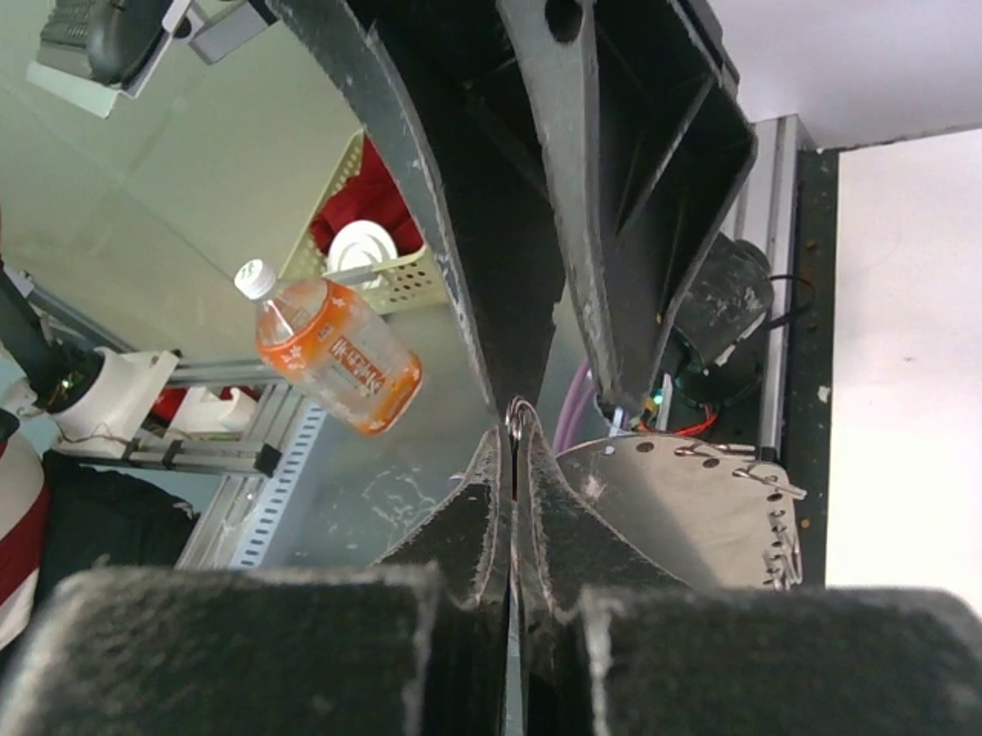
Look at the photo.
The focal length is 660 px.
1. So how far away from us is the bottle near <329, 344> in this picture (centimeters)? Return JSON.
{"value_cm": 57}
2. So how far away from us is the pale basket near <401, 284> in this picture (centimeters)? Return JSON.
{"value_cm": 71}
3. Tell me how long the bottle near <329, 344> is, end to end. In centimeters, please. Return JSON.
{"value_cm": 20}
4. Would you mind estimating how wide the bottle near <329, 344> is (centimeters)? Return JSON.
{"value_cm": 10}
